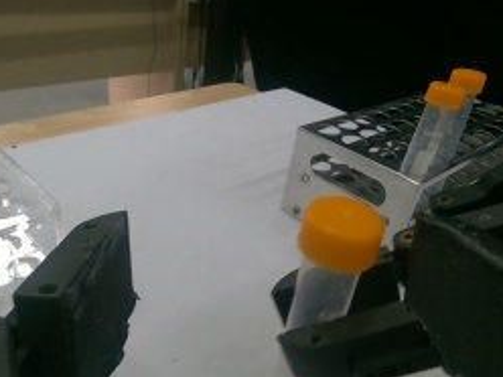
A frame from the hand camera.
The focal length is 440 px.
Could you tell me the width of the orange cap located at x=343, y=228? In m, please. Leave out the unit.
0.020

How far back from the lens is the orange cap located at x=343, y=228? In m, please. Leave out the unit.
0.110

